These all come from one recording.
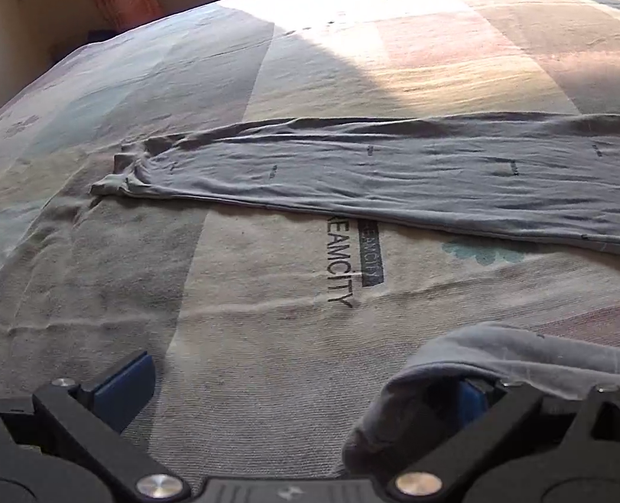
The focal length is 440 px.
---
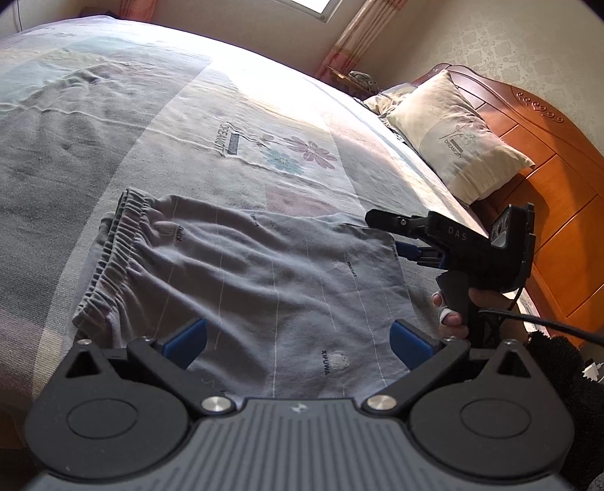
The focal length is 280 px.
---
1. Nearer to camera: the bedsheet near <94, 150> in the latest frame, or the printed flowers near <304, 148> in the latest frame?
the bedsheet
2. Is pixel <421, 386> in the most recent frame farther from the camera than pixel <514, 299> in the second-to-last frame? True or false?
false
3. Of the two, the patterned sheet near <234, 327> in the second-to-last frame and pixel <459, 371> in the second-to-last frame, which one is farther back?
the patterned sheet near <234, 327> in the second-to-last frame
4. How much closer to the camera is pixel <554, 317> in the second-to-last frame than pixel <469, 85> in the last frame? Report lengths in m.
0.959 m
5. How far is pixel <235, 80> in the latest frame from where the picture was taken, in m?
around 0.605 m
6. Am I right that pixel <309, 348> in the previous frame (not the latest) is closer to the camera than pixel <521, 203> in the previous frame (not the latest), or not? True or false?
true
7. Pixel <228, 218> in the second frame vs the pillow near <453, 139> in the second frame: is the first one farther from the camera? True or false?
false
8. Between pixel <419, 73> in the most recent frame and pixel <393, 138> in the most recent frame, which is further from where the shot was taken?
pixel <419, 73> in the most recent frame
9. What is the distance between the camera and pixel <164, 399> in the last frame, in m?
around 0.057 m
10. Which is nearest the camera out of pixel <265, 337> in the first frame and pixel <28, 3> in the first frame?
pixel <265, 337> in the first frame
